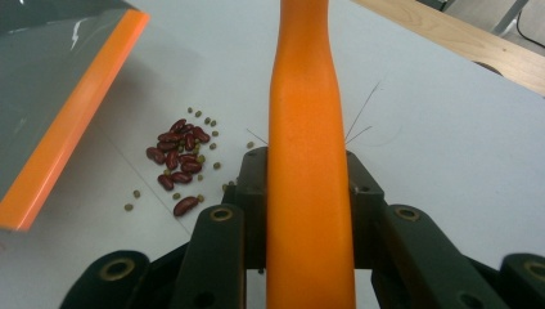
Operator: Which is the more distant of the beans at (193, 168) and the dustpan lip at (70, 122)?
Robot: The beans
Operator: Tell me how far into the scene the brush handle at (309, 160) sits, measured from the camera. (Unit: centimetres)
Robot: 8.0 centimeters
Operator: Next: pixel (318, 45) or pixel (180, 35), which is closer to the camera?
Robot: Pixel (318, 45)
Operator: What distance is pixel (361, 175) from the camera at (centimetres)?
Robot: 8.6 centimeters
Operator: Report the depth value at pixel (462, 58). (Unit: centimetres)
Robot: 27.6 centimeters
